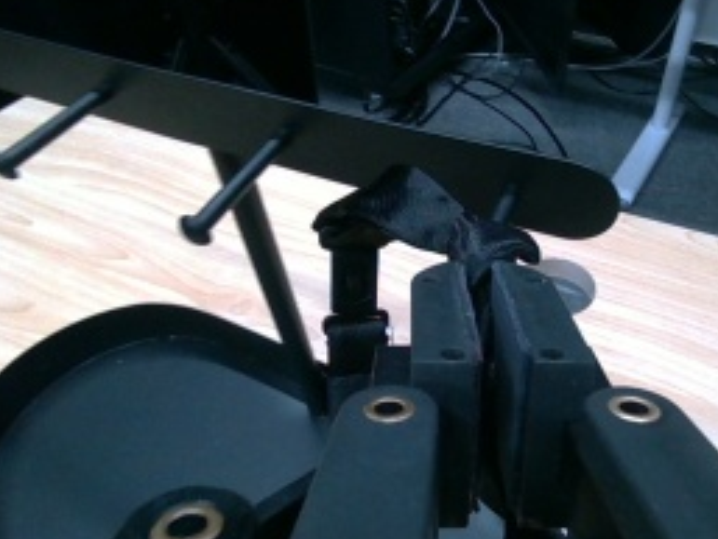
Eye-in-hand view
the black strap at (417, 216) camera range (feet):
0.4
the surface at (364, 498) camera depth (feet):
0.2
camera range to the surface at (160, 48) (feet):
4.9
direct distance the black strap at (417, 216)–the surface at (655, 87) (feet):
6.0
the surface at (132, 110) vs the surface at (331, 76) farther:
surface at (331, 76)
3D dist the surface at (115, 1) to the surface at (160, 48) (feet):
0.5
